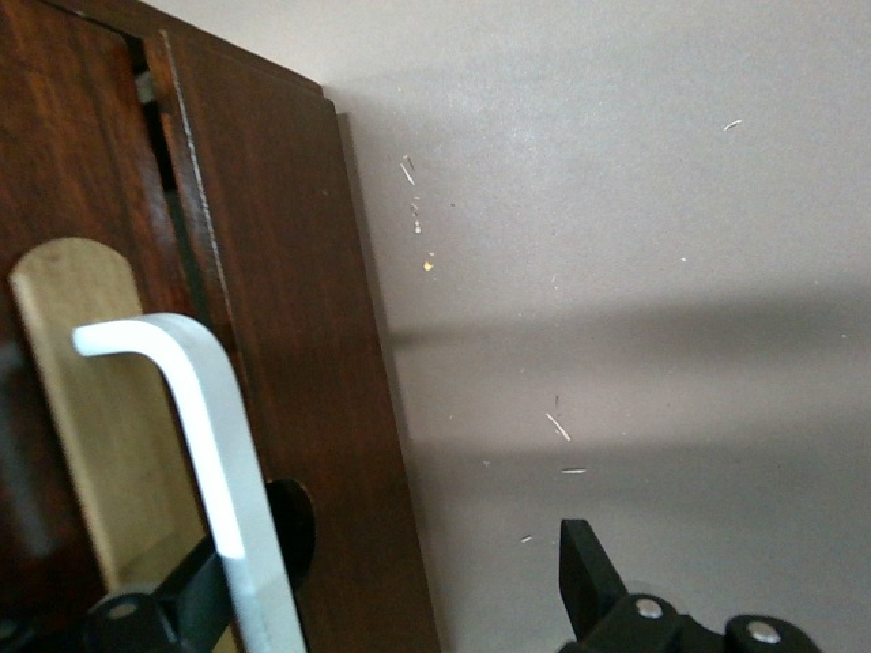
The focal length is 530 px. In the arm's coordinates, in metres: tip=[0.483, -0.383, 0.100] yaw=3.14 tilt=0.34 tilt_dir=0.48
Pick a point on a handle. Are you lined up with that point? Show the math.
Handle: pixel (183, 347)
Spot straight below the gripper: (485, 403)
Gap right in the image ≈ -0.032 m
Gap up in the image ≈ 0.070 m
Image right, in the arm's axes = (cos(yaw), sin(yaw)) = (cos(3.14), sin(3.14)) = (-1.000, 0.002)
Image up, in the arm's axes = (-sin(yaw), cos(yaw)) = (-0.002, -1.000)
Move = gap right * image right + gap up * image up = -0.032 * (-1.000, 0.002) + 0.070 * (-0.002, -1.000) = (0.032, -0.070) m
Goal = tip + move = (0.483, -0.383) + (0.032, -0.070) = (0.515, -0.453) m
Length of the move = sqrt(0.032^2 + (-0.070)^2) = 0.077 m
Lined up (within 0.02 m)? 0.077 >= 0.02, so no
